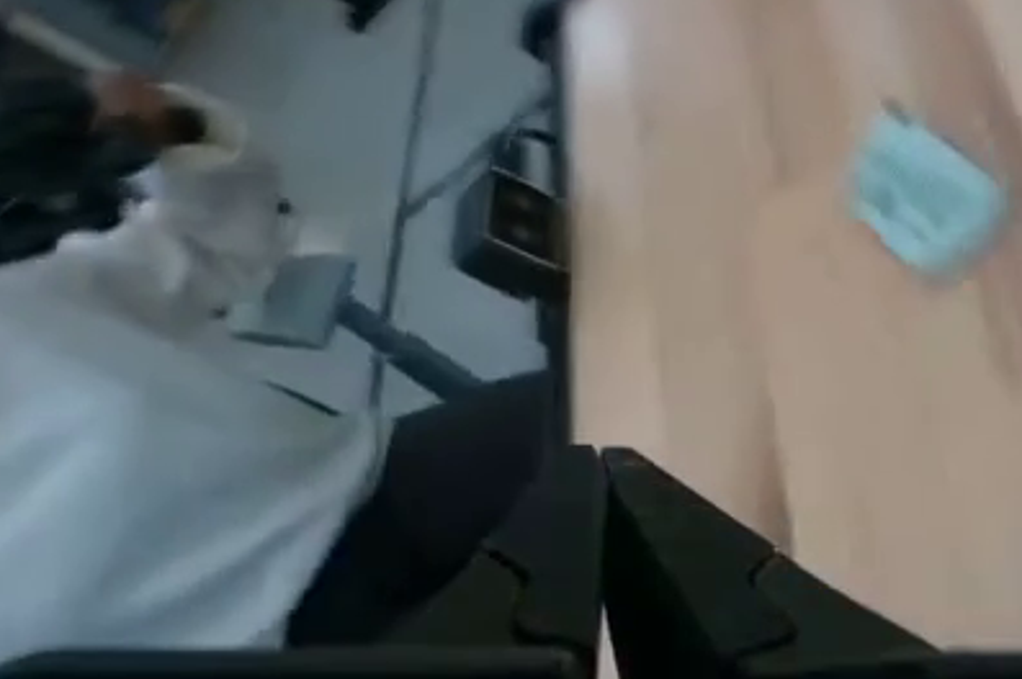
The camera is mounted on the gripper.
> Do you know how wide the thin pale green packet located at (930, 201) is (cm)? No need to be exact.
The real-world width of the thin pale green packet located at (930, 201) is close to 3 cm.
